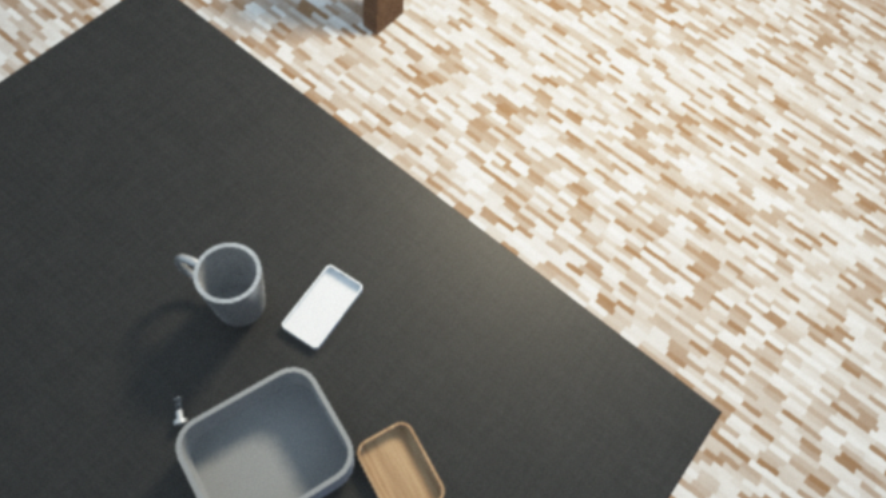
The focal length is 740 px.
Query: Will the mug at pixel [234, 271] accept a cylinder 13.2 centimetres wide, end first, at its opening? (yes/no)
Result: no
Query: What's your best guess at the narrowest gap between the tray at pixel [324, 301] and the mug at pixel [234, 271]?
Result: 2.9 centimetres
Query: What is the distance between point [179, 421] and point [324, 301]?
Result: 21.1 centimetres
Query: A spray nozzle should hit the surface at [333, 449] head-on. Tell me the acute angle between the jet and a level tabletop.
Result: 90°
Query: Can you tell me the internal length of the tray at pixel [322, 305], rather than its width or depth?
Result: 9.4 centimetres
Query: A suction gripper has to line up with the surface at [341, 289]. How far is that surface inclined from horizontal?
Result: 0°
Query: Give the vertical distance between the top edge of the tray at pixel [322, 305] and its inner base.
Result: 0.8 centimetres
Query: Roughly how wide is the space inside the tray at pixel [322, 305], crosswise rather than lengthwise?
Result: 5.0 centimetres
